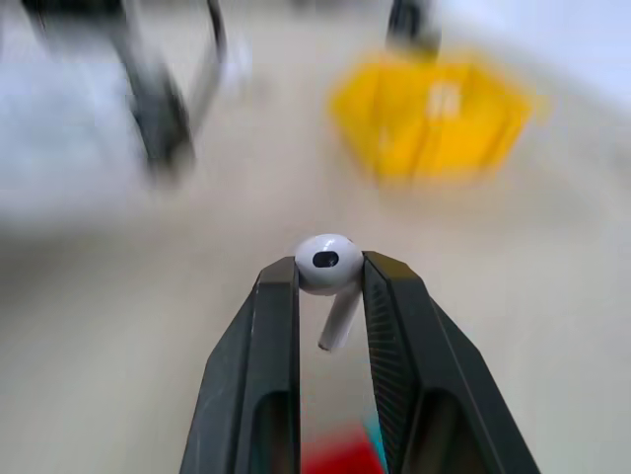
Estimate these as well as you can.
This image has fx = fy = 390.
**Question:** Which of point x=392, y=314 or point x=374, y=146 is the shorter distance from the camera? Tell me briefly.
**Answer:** I'd say point x=392, y=314.

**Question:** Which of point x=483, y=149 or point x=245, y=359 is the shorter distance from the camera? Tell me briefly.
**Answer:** I'd say point x=245, y=359.

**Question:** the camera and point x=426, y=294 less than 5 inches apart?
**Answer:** Yes.

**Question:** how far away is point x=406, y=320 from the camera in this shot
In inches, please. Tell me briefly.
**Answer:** It's roughly 2.7 inches from the lens.

